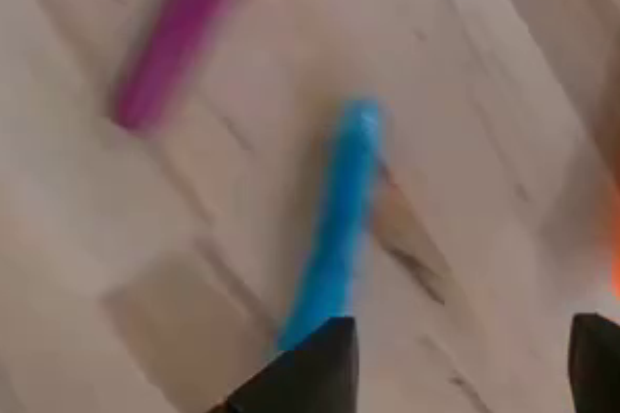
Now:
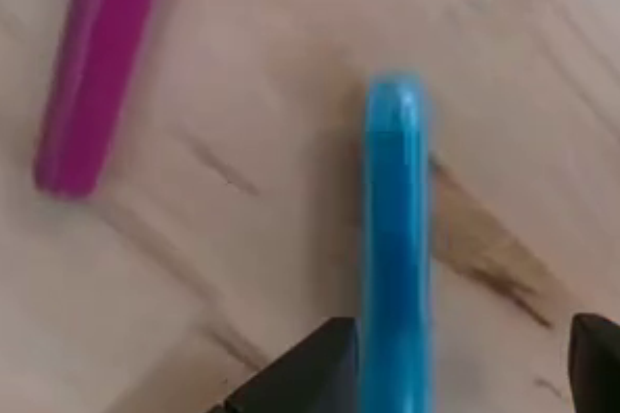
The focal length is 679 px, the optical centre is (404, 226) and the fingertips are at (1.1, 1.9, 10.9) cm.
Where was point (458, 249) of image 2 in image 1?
[385, 230]
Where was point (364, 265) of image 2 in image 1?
[315, 225]
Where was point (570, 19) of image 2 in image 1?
[499, 91]
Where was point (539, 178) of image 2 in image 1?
[454, 195]
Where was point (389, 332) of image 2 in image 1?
[322, 271]
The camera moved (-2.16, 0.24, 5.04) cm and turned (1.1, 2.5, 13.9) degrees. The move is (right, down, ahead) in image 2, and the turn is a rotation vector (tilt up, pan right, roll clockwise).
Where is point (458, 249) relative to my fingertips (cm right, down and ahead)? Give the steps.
In image 1: (385, 230)
Lens distortion: small
Corrected for the turn = (385, 230) rotated by (-1.1, -2.5, -13.9) degrees = (359, 251)
Shift in x = 359 − 458 = -99 px
Pixels from centre = 359 − 404 = -45 px
Depth = (focal length × move right − pixels from centre × move ahead) ÷ shift = (679 × (-2.16) − (-45) × 5.04) ÷ (-99) = (-1466.64 − (-226.8)) ÷ (-99) = -1239.84 ÷ (-99) = 12.5 cm
Right of the camera = (x − centre x) × depth ÷ focal length = (458 − 404) × 12.5 ÷ 679 = 1.0 cm
Down from the camera = (y − centre y) × depth ÷ focal length = (249 − 226) × 12.5 ÷ 679 = 0.4 cm
Offset = (right, down, depth) − fingertips = (1.0, 0.4, 12.5) − (1.1, 1.9, 10.9) = (-0.1, -1.5, 1.6) cm
Between the fingers? no
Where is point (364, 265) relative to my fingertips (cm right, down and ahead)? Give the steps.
In image 1: (315, 225)
Lens distortion: small
Corrected for the turn = (315, 225) rotated by (-1.1, -2.5, -13.9) degrees = (289, 263)
Shift in x = 289 − 364 = -75 px
Pixels from centre = 289 − 404 = -115 px
Depth = (focal length × move right − pixels from centre × move ahead) ÷ shift = (679 × (-2.16) − (-115) × 5.04) ÷ (-75) = (-1466.64 − (-579.6)) ÷ (-75) = -887.04 ÷ (-75) = 11.8 cm
Right of the camera = (x − centre x) × depth ÷ focal length = (364 − 404) × 11.8 ÷ 679 = -0.7 cm
Down from the camera = (y − centre y) × depth ÷ focal length = (265 − 226) × 11.8 ÷ 679 = 0.7 cm
Offset = (right, down, depth) − fingertips = (-0.7, 0.7, 11.8) − (1.1, 1.9, 10.9) = (-1.8, -1.2, 0.9) cm
Between the fingers? maybe
